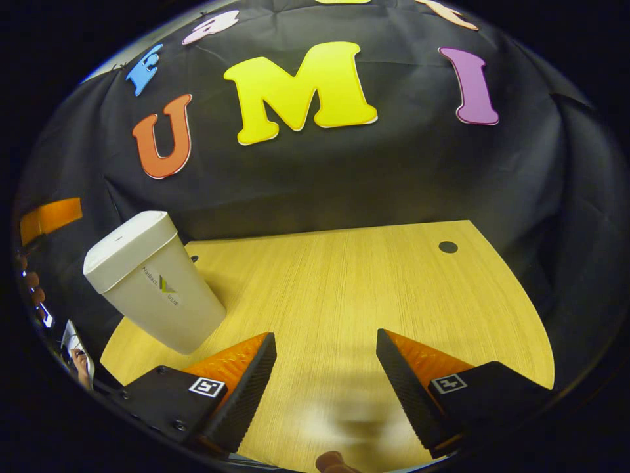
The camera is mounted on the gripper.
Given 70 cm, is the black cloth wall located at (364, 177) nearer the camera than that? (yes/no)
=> Yes
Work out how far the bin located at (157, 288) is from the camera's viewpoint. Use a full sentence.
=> The picture puts the bin located at (157, 288) at a depth of 28.3 cm.
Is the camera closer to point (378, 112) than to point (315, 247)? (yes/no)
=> Yes
